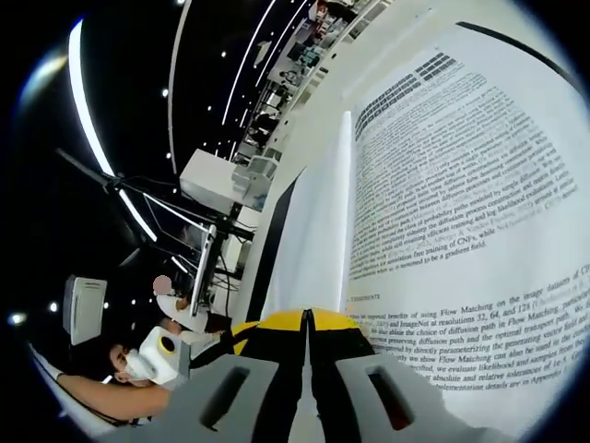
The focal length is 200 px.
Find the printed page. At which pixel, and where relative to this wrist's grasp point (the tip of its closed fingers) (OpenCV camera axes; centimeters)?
[442, 184], offset (6.1, -8.1, -5.4)

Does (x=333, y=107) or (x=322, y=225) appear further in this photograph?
(x=333, y=107)

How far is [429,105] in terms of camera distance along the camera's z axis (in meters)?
0.090

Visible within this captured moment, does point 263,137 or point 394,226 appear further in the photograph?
point 263,137

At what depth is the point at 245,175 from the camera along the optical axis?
3577mm

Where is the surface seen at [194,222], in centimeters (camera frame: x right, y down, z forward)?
(-30.4, -0.8, 48.5)

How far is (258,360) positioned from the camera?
0.185 feet

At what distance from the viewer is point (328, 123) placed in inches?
12.91

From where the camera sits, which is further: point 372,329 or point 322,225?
point 322,225

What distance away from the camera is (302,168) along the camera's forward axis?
36.3cm

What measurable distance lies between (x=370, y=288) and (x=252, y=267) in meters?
0.404

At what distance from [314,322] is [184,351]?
23.2 centimetres

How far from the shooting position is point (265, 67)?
169.74 inches

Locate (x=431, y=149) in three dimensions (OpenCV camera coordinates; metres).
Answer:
(0.070, -0.041, 0.083)

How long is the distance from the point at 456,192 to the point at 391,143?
70 millimetres

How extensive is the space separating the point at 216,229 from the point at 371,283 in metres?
0.530

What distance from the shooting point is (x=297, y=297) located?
16.8cm

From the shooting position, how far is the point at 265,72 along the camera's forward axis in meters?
4.410
